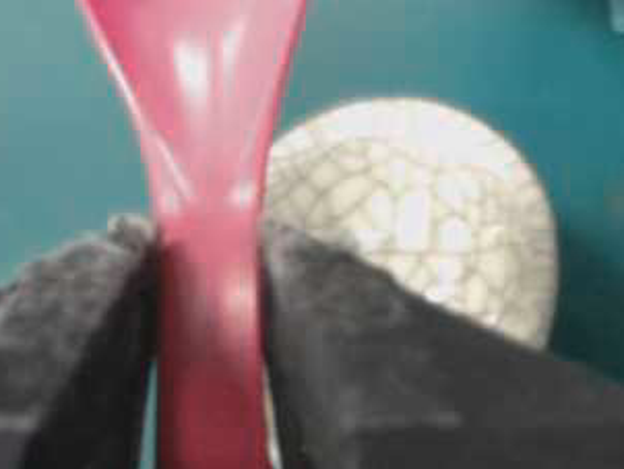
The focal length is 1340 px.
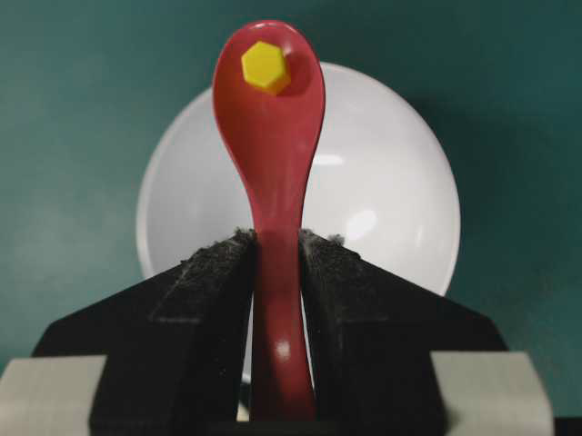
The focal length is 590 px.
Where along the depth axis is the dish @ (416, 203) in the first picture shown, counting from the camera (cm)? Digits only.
25.4
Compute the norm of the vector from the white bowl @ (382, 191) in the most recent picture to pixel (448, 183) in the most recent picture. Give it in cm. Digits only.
5.4
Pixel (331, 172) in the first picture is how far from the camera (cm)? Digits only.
25.9
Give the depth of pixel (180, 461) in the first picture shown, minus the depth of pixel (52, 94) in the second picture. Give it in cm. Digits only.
-22.1
